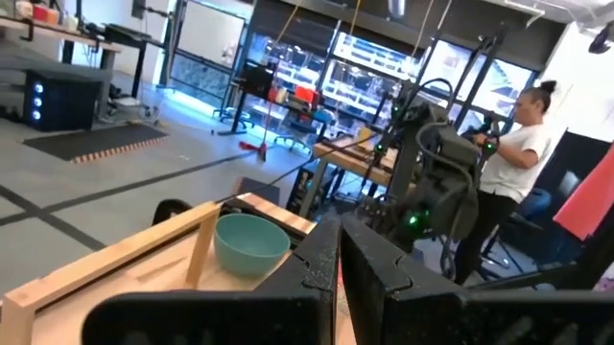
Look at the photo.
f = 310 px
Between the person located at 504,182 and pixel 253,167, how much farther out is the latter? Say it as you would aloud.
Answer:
One hundred seventy-nine centimetres.
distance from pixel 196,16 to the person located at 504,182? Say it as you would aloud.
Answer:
Four hundred eighty-three centimetres.
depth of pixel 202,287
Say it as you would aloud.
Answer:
Fifty-three centimetres.
